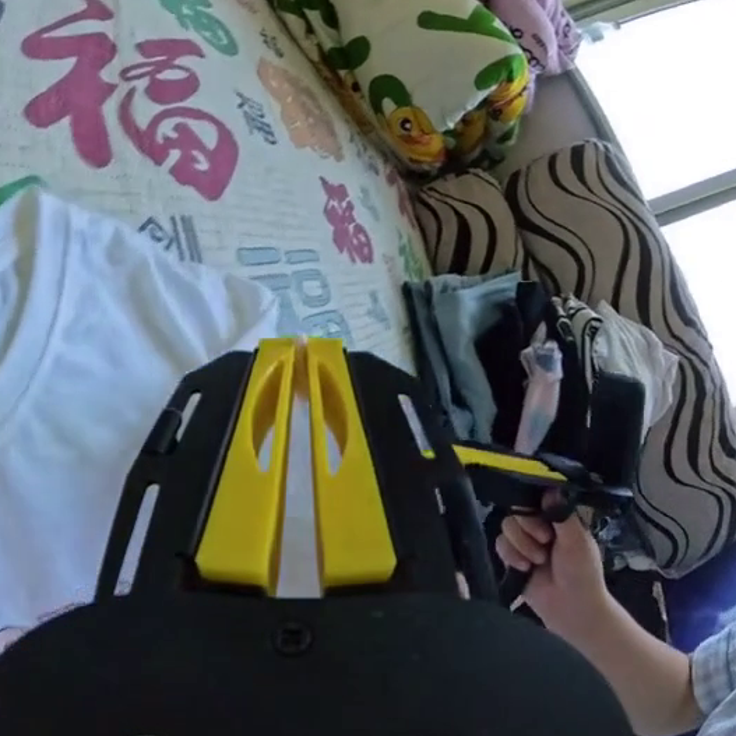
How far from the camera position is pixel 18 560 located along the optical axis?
0.10 meters

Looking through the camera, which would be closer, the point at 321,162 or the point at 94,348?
the point at 94,348

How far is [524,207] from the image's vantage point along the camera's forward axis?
722 mm

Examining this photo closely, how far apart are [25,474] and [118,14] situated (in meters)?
0.35

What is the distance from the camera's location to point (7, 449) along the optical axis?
11.0 cm

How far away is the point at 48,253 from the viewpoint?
13.5 cm

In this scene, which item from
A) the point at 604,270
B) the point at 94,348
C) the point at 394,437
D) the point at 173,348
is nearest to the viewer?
the point at 394,437

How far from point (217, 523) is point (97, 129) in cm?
24.4

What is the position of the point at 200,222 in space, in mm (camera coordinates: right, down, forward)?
(-112, -98, 238)

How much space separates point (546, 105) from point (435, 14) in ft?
1.67

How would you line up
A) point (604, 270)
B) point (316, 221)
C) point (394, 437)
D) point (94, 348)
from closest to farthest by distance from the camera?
point (394, 437) < point (94, 348) < point (316, 221) < point (604, 270)

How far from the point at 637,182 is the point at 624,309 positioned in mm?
323

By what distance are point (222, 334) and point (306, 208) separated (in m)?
0.20

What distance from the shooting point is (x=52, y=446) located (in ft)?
0.42

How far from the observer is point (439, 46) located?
46.1 cm

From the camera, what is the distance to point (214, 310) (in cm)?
23.3

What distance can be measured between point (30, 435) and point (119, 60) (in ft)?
0.88

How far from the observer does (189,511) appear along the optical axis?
6.7 cm

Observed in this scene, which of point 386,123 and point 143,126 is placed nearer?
point 143,126

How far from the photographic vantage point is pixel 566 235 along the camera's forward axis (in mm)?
699

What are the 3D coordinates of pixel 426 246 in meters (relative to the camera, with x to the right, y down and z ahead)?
(0.118, -0.232, 0.738)

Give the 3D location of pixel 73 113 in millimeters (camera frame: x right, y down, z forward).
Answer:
(-171, -151, 157)

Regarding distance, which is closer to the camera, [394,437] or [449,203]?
[394,437]
